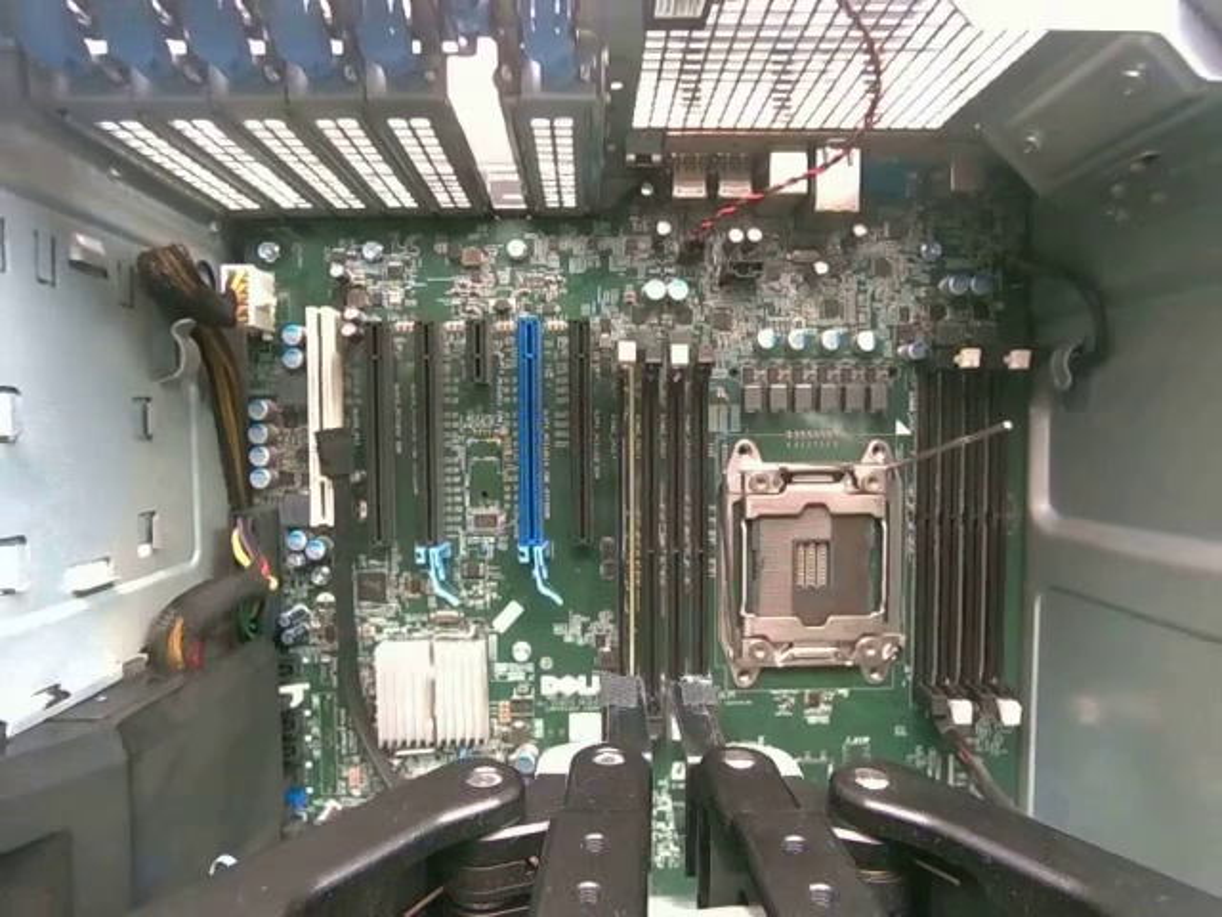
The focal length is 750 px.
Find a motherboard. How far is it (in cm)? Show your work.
Location: (642, 430)
Edge pixels: (286, 572), (1022, 501)
Apparent span = sqrt((1022 - 286)^2 + (572 - 501)^2) = 739 px
Physical span: about 31.2 cm
Distance = focal length * physical span / apparent span = 750 * 31.2 / 739 = 31.7 cm
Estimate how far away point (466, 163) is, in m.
0.248
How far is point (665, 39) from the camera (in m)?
0.208
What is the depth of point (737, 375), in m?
0.313
